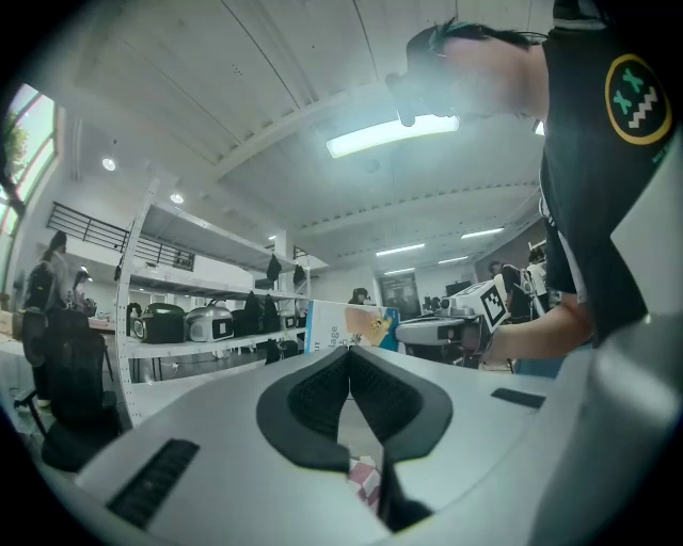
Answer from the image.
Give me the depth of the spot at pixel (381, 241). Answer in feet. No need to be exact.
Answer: 13ft
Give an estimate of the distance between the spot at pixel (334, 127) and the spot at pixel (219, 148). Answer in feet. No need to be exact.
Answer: 4ft
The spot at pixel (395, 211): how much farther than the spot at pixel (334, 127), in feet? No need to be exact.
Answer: 4ft
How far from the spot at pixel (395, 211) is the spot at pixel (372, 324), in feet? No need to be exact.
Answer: 9ft
